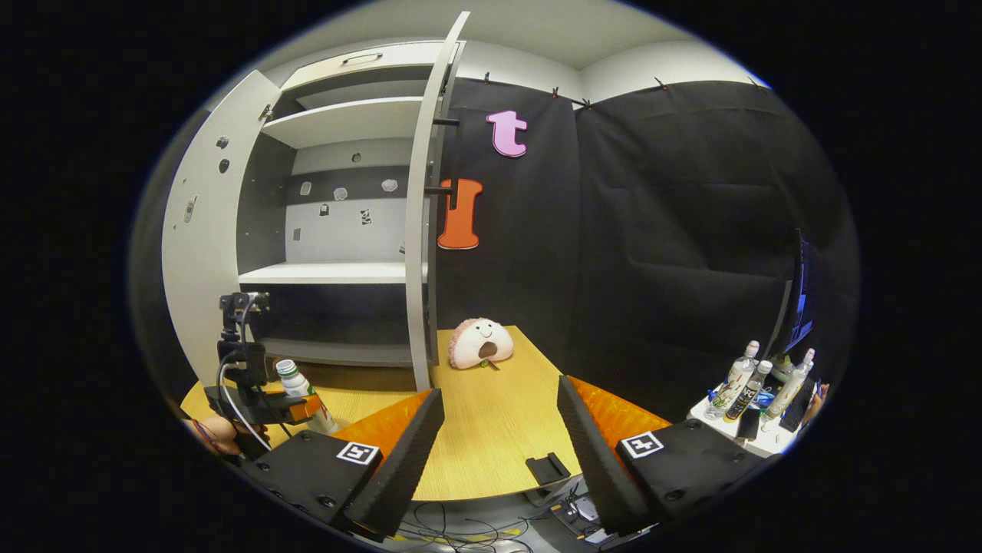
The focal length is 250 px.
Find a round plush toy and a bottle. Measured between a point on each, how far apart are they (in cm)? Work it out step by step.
Round plush toy: pixel (482, 342), depth ≈ 71.0 cm
Bottle: pixel (298, 389), depth ≈ 23.1 cm
Gap in the image plane ≈ 24.5 cm
Depth gap = 71.0 - 23.1 = 47.9 cm
Distance = sqrt(gap in the image plane^2 + depth gap^2) = sqrt(24.5^2 + 47.9^2) = 53.8 cm
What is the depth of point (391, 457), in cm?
6.7
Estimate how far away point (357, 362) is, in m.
0.51
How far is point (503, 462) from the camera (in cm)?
36.7
